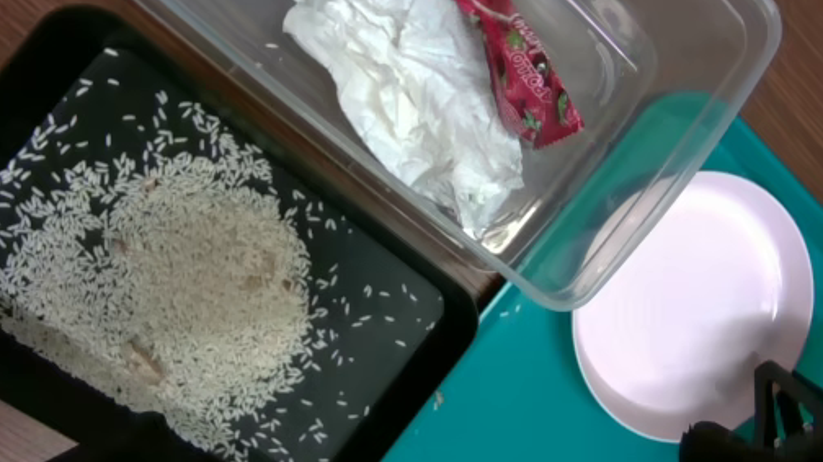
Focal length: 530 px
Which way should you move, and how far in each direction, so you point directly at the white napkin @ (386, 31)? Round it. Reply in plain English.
2 cm left and 5 cm up, roughly.

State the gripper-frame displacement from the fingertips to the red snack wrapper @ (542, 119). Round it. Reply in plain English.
6 cm right, 1 cm up and 22 cm forward, relative to the hand.

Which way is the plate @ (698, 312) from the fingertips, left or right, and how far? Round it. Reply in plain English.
My estimate is 19 cm right.

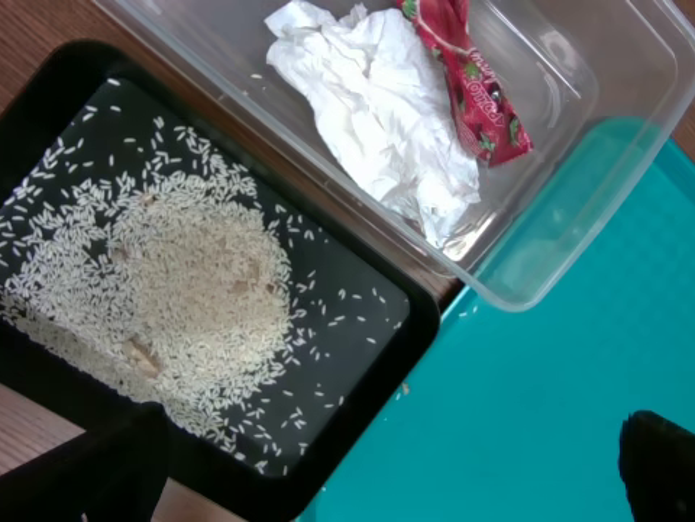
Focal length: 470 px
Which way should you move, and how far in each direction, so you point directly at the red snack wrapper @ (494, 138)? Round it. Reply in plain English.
6 cm right and 1 cm up, roughly.

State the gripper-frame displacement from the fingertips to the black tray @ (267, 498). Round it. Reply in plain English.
9 cm left, 22 cm down and 15 cm forward, relative to the hand.

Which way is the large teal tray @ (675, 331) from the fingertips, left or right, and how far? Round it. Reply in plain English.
My estimate is 23 cm right.

